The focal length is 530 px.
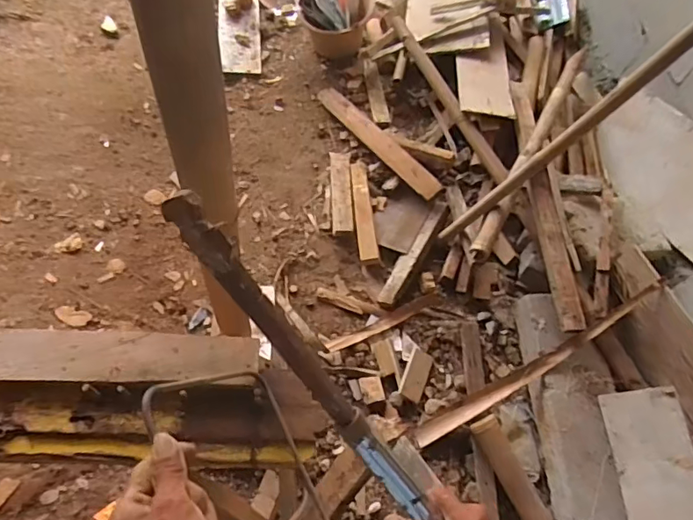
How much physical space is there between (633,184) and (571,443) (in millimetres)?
820

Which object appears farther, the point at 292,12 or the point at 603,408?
the point at 292,12

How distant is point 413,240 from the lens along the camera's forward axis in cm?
161.8

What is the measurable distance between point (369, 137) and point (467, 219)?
482mm

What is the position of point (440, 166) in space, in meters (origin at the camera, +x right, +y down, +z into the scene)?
(0.306, -0.305, 1.713)

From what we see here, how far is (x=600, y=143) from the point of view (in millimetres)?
1733

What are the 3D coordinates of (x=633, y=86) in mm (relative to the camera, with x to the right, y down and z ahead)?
(551, -333, 1009)

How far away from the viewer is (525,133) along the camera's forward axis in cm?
165.4

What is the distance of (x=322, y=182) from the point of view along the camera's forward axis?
1734 millimetres

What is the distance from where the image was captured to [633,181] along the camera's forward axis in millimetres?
1611

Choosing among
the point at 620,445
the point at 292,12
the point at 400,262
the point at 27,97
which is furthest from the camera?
the point at 292,12

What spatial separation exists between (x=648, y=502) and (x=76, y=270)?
5.214ft

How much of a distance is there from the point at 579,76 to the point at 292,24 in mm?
1092

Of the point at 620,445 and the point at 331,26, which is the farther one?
the point at 331,26

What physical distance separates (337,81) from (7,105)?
1.129m

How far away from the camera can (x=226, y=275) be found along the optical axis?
371 mm

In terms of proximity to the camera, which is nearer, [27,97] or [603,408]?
[603,408]

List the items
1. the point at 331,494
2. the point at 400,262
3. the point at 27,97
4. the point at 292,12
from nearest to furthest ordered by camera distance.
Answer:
1. the point at 331,494
2. the point at 400,262
3. the point at 27,97
4. the point at 292,12

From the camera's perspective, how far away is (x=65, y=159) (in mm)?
1719

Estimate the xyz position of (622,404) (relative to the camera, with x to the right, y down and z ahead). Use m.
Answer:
(0.665, 0.348, 1.267)

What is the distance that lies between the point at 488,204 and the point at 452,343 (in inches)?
16.08

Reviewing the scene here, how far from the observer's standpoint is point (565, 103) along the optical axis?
184.5cm

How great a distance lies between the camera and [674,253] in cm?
155.0
